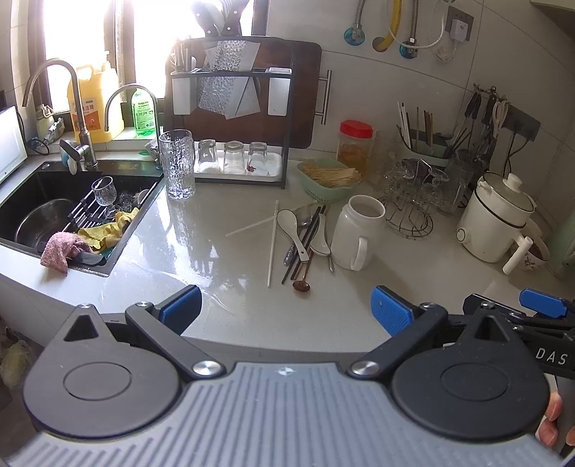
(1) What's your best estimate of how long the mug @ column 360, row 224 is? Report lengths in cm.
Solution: 14.5 cm.
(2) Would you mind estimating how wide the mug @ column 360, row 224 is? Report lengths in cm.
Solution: 8.6 cm.
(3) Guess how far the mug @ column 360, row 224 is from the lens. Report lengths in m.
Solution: 0.454 m.
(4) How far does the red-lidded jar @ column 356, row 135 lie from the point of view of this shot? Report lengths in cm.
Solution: 68.1 cm.
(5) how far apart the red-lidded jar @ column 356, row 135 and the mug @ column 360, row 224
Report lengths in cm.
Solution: 33.7 cm.
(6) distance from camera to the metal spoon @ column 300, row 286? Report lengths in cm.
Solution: 47.1 cm.
